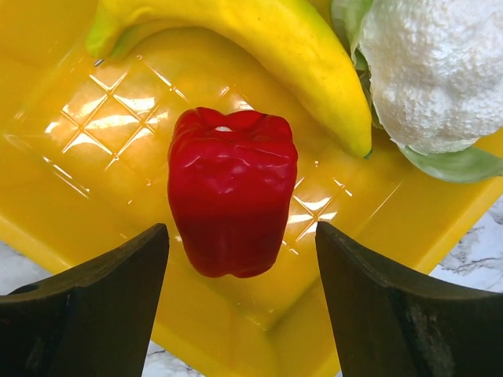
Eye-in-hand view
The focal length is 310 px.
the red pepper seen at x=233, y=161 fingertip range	35 millimetres
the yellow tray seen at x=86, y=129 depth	190 millimetres
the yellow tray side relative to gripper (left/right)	left
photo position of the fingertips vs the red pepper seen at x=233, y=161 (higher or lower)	lower
